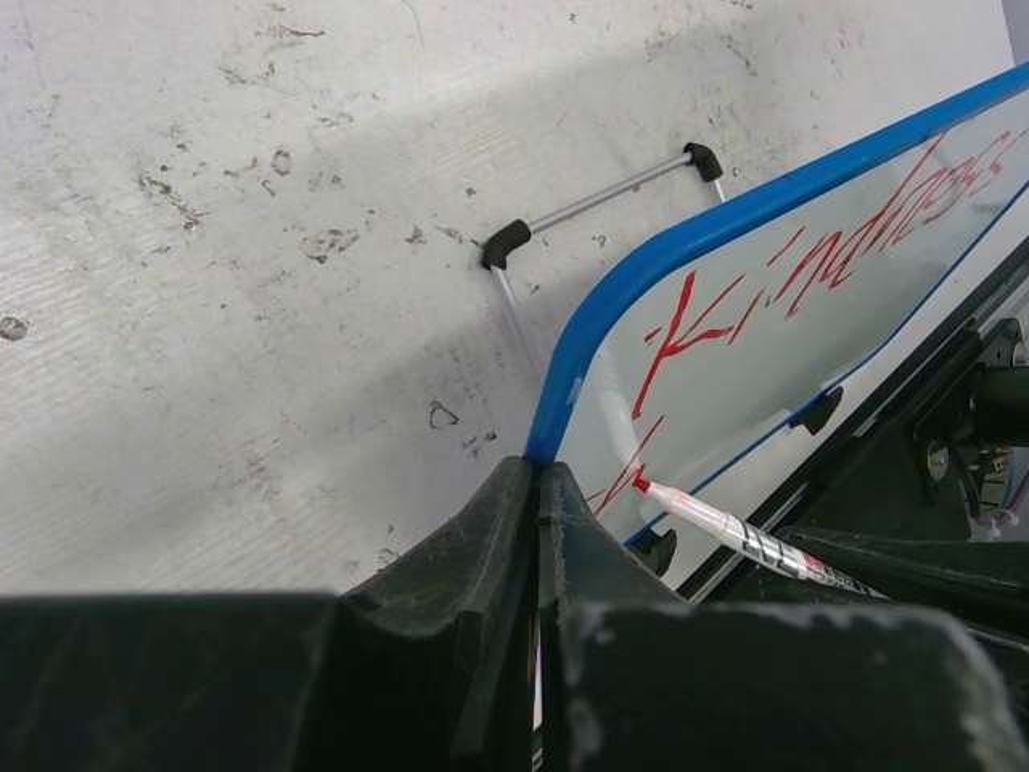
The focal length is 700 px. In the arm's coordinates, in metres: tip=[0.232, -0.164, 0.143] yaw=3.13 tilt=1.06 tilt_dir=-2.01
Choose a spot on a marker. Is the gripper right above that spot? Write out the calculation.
Marker: pixel (748, 539)
Going straight down, the gripper lands at: (334, 448)
Offset right in the picture ~ 0.104 m
Offset up in the picture ~ -0.029 m
Picture right, in the arm's axes = (cos(yaw), sin(yaw)) = (cos(3.13), sin(3.13)) = (-1.000, 0.012)
Picture up, in the arm's axes = (-sin(yaw), cos(yaw)) = (-0.012, -1.000)
Move = offset right * picture right + offset up * picture up = 0.104 * (-1.000, 0.012) + (-0.029) * (-0.012, -1.000) = (-0.104, 0.030) m
Goal = tip + move = (0.232, -0.164) + (-0.104, 0.030) = (0.128, -0.134) m
Length of the move = sqrt((-0.104)**2 + 0.030**2) = 0.108 m
Lined up (within 0.02 m)? 0.108 >= 0.02, so no
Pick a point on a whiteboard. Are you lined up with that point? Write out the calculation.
Whiteboard: pixel (758, 301)
Going straight down, the gripper lands at: (334, 448)
Offset right in the picture ~ 0.051 m
Offset up in the picture ~ 0.040 m
Picture right, in the arm's axes = (cos(yaw), sin(yaw)) = (cos(3.13), sin(3.13)) = (-1.000, 0.012)
Picture up, in the arm's axes = (-sin(yaw), cos(yaw)) = (-0.012, -1.000)
Move = offset right * picture right + offset up * picture up = 0.051 * (-1.000, 0.012) + 0.040 * (-0.012, -1.000) = (-0.051, -0.039) m
Goal = tip + move = (0.232, -0.164) + (-0.051, -0.039) = (0.181, -0.203) m
Length of the move = sqrt((-0.051)**2 + (-0.039)**2) = 0.064 m
Lined up (within 0.02 m)? 0.064 >= 0.02, so no
